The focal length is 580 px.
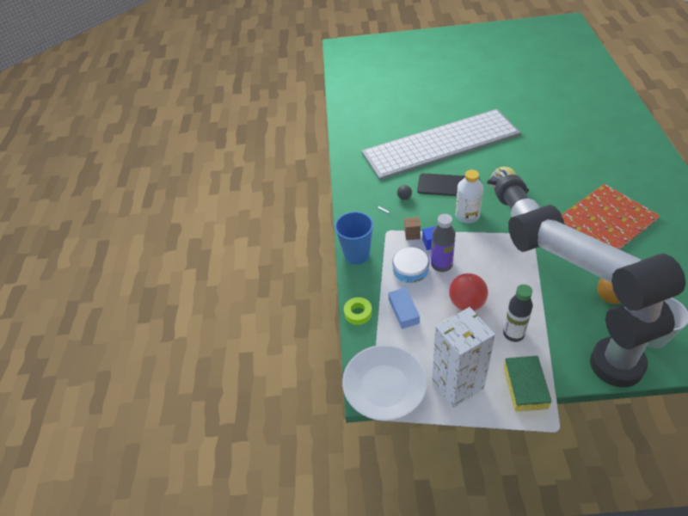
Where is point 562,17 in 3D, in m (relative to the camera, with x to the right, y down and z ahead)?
(0.778, -0.854, 2.050)

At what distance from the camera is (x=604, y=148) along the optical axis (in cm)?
157.3

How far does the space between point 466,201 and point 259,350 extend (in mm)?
1044

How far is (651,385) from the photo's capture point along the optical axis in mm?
1110

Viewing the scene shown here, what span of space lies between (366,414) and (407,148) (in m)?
0.808

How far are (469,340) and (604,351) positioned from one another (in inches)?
12.99

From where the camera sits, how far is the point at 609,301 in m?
1.219

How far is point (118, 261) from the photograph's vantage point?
8.026ft

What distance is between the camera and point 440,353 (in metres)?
1.044

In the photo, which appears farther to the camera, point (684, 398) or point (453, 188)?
point (684, 398)

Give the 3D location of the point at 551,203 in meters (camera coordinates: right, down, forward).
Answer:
(0.523, -0.137, 1.452)

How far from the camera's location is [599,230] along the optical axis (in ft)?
4.477

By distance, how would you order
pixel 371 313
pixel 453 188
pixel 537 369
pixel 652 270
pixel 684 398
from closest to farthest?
pixel 652 270
pixel 537 369
pixel 371 313
pixel 453 188
pixel 684 398

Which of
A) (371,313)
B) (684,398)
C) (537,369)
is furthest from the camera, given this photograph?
(684,398)

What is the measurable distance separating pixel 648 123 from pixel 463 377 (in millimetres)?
1056

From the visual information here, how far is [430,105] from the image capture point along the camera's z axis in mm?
1770

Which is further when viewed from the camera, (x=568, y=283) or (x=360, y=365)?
(x=568, y=283)

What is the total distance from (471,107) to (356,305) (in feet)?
2.666

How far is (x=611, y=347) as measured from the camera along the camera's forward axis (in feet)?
3.574

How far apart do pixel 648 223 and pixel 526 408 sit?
59.6 cm

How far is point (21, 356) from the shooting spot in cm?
216.3

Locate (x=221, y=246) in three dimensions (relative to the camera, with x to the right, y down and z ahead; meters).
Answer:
(-0.521, -0.049, 2.452)
